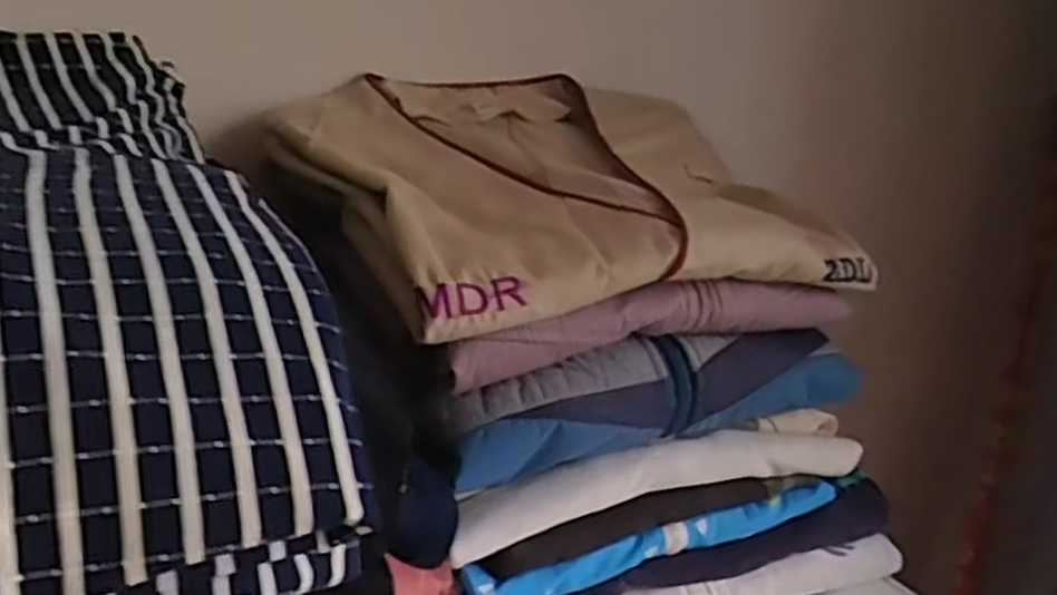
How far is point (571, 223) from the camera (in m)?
0.467
